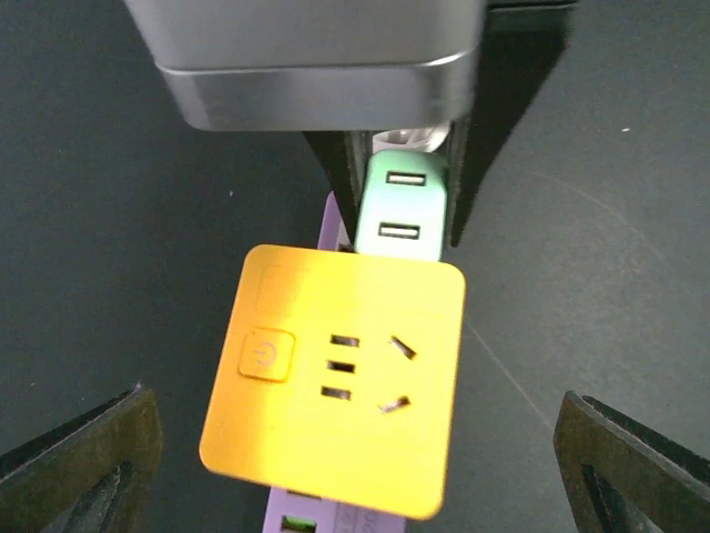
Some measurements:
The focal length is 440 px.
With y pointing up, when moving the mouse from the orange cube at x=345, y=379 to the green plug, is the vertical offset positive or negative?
Positive
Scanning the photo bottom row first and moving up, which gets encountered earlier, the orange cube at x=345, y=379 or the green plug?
The orange cube
